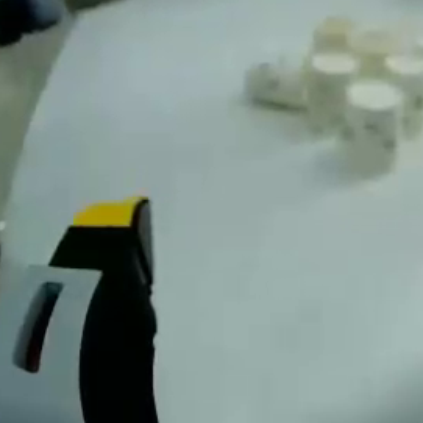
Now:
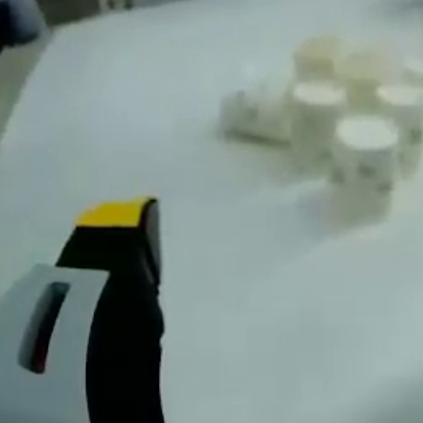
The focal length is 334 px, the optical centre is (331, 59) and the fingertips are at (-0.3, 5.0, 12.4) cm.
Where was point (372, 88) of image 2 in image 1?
[382, 59]
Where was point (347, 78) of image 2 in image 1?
[360, 51]
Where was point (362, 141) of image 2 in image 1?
[369, 102]
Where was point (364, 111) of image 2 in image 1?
[373, 78]
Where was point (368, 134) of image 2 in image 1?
[374, 97]
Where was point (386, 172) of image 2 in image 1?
[390, 130]
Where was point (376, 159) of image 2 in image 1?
[381, 118]
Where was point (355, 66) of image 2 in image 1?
[368, 41]
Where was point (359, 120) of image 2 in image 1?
[368, 85]
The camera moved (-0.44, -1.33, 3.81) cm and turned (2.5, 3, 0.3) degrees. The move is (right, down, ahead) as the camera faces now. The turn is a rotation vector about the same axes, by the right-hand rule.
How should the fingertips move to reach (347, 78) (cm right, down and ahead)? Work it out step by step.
Same point in image 1: (360, 51)
Lens distortion: small
Corrected for the turn = (360, 51) rotated by (-2.5, -3, -0.3) degrees = (342, 65)
Disparity in y = 65 - 78 = -13 px
Pixels from centre = 65 - 59 = 6 px
Depth = (focal length * move down - pixels from centre * move ahead) / disparity = (334 * (-1.33) - 6 * 3.81) / (-13) = (-444.22 - 22.86) / (-13) = -467.08 / (-13) = 35.9 cm
Right of the camera = (x - centre x) * depth / focal length = (347 - 331) * 35.9 / 334 = 1.7 cm
Down from the camera = (y - centre y) * depth / focal length = (78 - 59) * 35.9 / 334 = 2.0 cm
Offset = (right, down, depth) - fingertips = (1.7, 2.0, 35.9) - (-0.3, 5.0, 12.4) = (2.0, -3.0, 23.5) cm
Between the fingers? no
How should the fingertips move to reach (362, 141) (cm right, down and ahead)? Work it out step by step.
Same point in image 1: (369, 102)
Lens distortion: too large to triangulate
Estimated depth ≈ 25.3 cm
Right of the camera ≈ 2.5 cm
Down from the camera ≈ 6.4 cm
Offset = (right, down, depth) - fingertips = (2.5, 6.4, 25.3) - (-0.3, 5.0, 12.4) = (2.8, 1.4, 12.9) cm
Between the fingers? no
